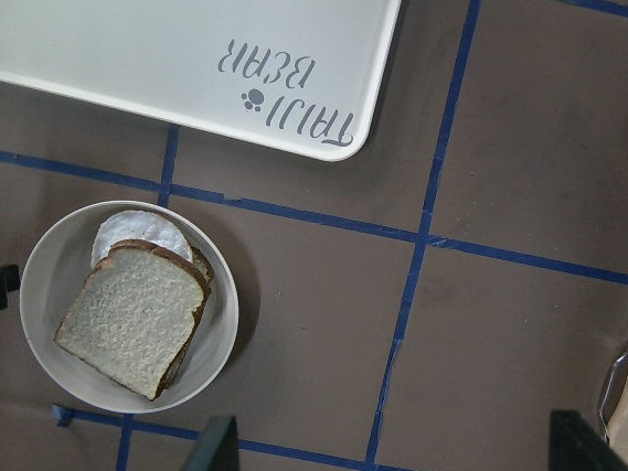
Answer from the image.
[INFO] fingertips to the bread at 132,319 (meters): 0.36
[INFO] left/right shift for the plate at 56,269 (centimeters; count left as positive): +29
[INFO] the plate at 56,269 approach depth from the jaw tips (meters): 0.32
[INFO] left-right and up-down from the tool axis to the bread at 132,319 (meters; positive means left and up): +0.21, -0.05
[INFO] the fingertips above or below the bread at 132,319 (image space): below
